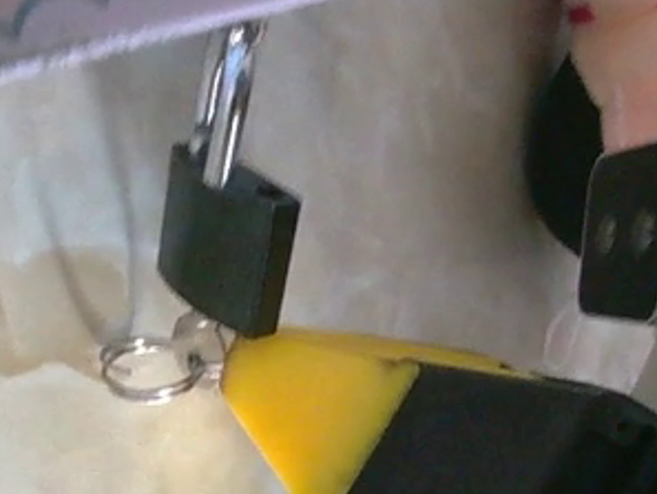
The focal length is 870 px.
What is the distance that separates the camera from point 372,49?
25.2 centimetres

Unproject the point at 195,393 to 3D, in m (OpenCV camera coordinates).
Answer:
(-0.031, 0.035, 0.205)

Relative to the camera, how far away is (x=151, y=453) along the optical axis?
196mm

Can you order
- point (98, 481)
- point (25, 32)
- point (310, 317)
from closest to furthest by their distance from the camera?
point (25, 32) < point (98, 481) < point (310, 317)

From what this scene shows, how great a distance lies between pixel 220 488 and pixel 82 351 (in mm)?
57

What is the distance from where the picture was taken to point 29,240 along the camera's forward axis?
169 mm

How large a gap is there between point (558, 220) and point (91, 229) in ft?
0.628

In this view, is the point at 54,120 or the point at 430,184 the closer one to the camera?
the point at 54,120

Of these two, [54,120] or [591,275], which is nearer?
[54,120]

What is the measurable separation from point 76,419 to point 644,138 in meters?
0.194

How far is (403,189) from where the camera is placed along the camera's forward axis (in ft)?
0.884

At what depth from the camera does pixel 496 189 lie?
31.7 centimetres

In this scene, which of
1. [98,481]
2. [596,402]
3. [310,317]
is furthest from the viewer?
[310,317]

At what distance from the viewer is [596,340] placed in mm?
406

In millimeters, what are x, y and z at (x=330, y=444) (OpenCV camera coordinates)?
(0, 36, 156)

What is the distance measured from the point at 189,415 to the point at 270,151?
0.224 feet

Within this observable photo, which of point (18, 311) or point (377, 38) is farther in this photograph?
point (377, 38)

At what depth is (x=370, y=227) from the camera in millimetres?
258

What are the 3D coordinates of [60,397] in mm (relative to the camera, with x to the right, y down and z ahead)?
(-54, 31, 176)

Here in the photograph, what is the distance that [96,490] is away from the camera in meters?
0.183

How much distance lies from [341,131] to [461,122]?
65mm

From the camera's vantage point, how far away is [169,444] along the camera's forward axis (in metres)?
0.199
